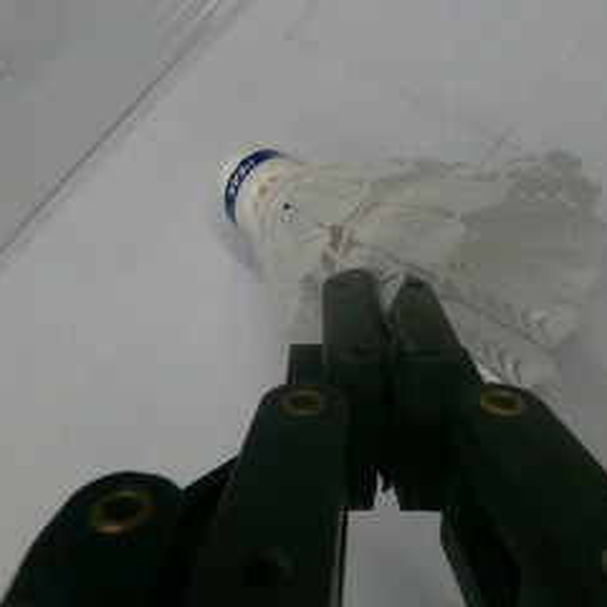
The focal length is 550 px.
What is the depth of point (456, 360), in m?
0.081
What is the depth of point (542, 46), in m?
0.171
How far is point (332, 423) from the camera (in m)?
0.069
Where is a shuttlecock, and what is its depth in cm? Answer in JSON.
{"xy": [519, 269], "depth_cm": 12.4}
